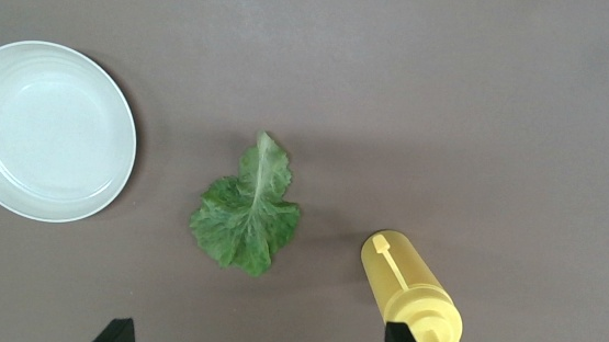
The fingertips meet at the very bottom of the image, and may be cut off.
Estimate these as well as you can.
- Is the gripper more to the left than the beige plate at [43, 132] is?
- no
- Teleop check — nudging the hand 100 millimetres forward, would it still be short of the beige plate at [43, 132]?
- yes
- What up/down adjustment of the end effector, in its own frame, centers it on the beige plate at [43, 132] (mm)? Roughly is fine. Spell it out.
- seventy-four millimetres up
